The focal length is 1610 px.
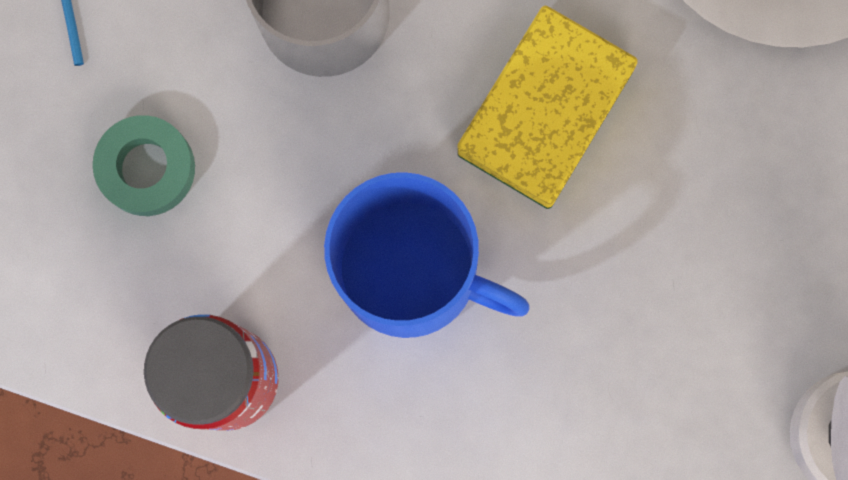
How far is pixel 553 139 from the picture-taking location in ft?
3.263

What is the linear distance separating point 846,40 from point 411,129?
0.930 feet

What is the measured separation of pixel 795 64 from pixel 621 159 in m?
0.127

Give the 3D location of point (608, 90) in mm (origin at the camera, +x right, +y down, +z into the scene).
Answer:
(114, -93, 998)

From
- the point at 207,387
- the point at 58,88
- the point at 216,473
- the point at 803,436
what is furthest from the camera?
the point at 216,473

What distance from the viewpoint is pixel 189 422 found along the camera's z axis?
2.898 ft

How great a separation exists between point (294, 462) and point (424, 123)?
0.751 ft

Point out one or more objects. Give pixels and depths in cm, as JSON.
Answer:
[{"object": "mug", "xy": [409, 257], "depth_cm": 101.1}]

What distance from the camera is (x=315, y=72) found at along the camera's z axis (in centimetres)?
102.0

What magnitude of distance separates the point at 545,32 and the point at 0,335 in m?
0.392

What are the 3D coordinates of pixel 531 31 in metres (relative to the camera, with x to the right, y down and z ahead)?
(0.067, -0.130, 1.003)

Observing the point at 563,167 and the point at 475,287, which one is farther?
the point at 563,167

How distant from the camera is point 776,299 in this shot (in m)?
1.007

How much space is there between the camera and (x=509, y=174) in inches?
39.07

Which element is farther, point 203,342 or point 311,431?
point 311,431

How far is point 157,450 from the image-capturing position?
168.0cm

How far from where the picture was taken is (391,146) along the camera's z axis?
1024 millimetres

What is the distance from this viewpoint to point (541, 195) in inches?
39.00
